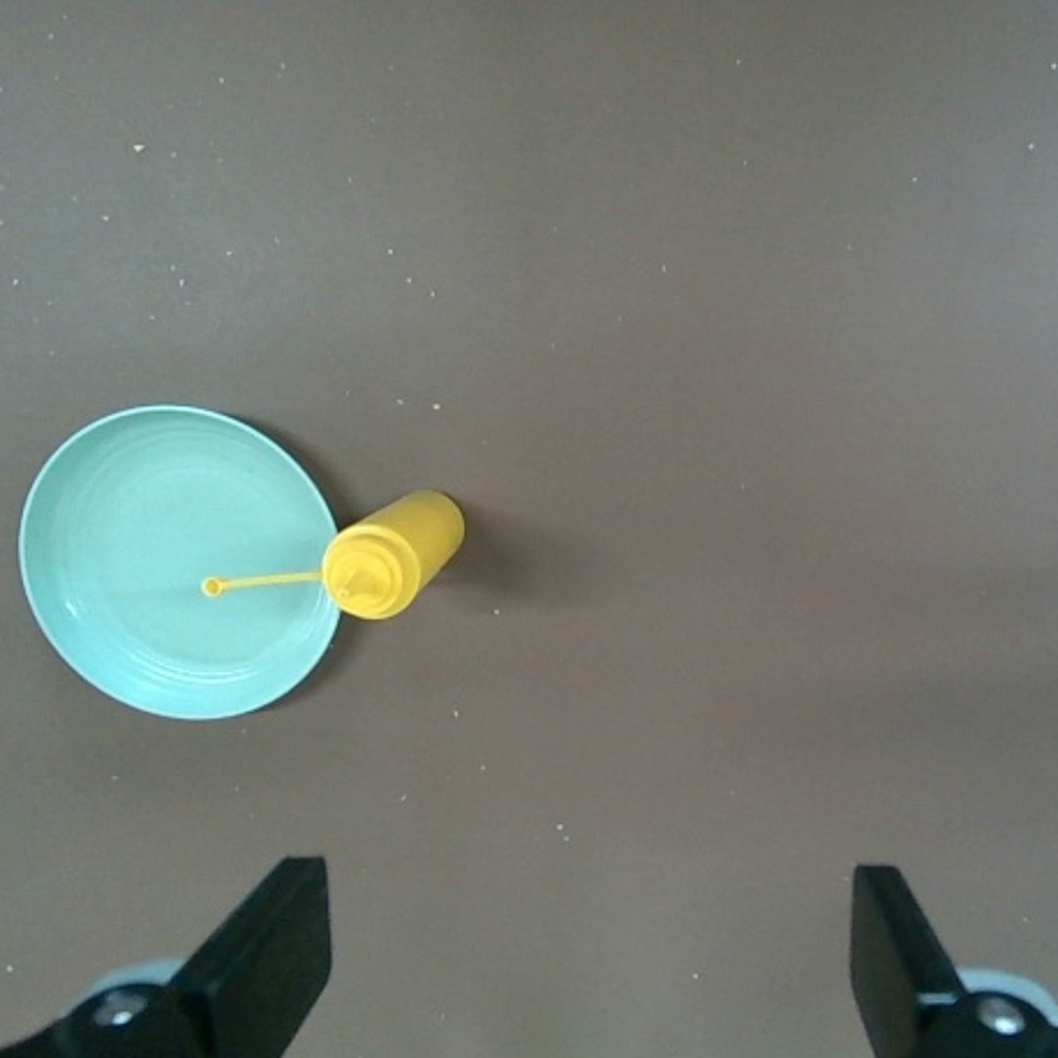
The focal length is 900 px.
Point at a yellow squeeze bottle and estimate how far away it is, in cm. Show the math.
Position in the image: (382, 560)
Edges: (362, 520), (426, 583)
Size in pixels = √((426 - 362)² + (583 - 520)²) = 90 px
True size ≈ 4.5 cm
Depth = focal length × true size / size in pixels = 900 × 4.5 / 90 = 45.0 cm
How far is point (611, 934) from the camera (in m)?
0.63
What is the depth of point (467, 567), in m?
0.58
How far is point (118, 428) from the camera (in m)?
0.54
